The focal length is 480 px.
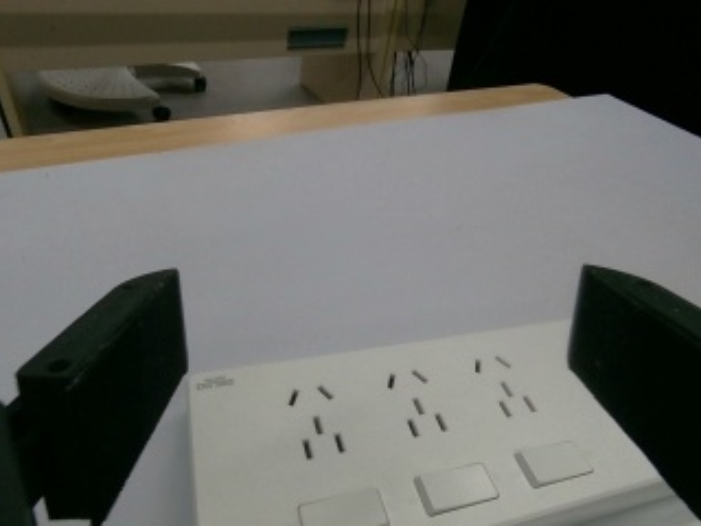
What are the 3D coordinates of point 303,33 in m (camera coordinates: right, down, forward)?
(-0.162, -0.779, 1.607)

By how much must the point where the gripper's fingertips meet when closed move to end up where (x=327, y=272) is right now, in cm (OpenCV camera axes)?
(-1.9, -0.1, 18.4)

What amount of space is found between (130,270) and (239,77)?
7.313 ft

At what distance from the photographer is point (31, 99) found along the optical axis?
1.855 m

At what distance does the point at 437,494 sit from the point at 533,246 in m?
0.228

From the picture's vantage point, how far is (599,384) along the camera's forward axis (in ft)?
0.320

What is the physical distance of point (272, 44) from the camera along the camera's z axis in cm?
158.0

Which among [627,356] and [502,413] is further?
[502,413]

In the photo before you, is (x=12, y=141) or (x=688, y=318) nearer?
(x=688, y=318)

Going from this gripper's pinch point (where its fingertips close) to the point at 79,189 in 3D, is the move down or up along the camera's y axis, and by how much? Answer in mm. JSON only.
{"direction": "up", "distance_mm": 60}

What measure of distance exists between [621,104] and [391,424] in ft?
2.074

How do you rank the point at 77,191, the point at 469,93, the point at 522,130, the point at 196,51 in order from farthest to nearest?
the point at 196,51 → the point at 469,93 → the point at 522,130 → the point at 77,191

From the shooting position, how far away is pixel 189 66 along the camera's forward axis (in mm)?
2129

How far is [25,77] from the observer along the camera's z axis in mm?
1838

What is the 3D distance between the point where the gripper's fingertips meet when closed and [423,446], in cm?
10.2

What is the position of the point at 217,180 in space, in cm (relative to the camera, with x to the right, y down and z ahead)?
(-10.3, -6.3, 36.3)

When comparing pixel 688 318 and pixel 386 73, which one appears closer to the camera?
pixel 688 318

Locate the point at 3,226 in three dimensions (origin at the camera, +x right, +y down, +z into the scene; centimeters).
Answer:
(-21.9, -2.3, 28.8)

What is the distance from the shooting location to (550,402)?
215 millimetres

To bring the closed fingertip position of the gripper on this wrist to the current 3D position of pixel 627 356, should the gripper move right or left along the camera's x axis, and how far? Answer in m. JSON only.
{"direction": "right", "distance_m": 0.046}

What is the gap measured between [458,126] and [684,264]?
0.811 feet

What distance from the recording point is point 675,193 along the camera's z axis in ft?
1.495

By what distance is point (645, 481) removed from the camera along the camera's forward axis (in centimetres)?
19.2

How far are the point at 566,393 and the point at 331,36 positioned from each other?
167.6cm

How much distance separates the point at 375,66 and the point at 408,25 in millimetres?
181

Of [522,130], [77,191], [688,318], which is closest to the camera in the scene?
[688,318]

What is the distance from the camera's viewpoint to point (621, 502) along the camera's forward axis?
7.59 inches
